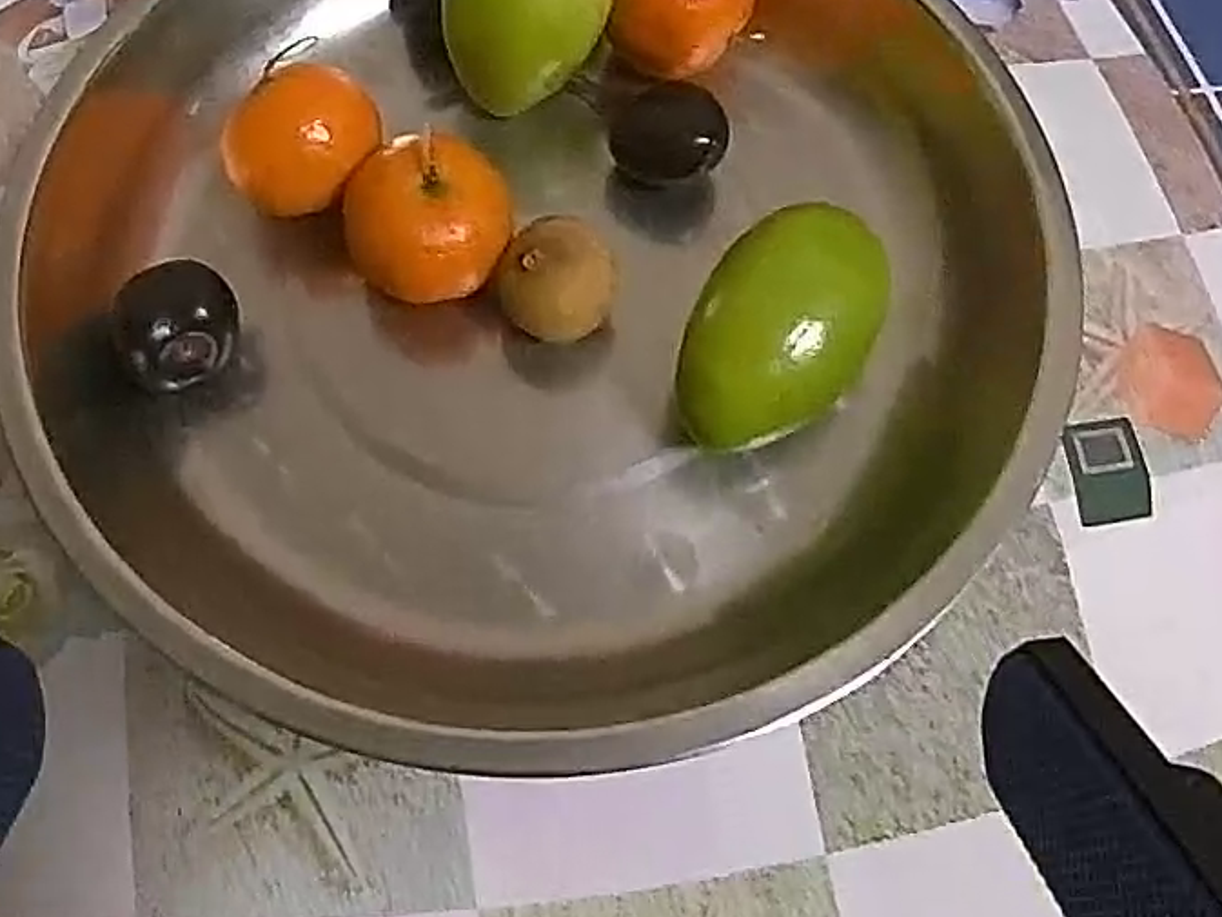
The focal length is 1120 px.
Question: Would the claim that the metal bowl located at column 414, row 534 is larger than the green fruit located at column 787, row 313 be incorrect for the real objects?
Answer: No

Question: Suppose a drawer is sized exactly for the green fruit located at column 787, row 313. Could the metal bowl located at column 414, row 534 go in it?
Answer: No

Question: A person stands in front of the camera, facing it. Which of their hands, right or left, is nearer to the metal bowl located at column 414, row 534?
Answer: Right

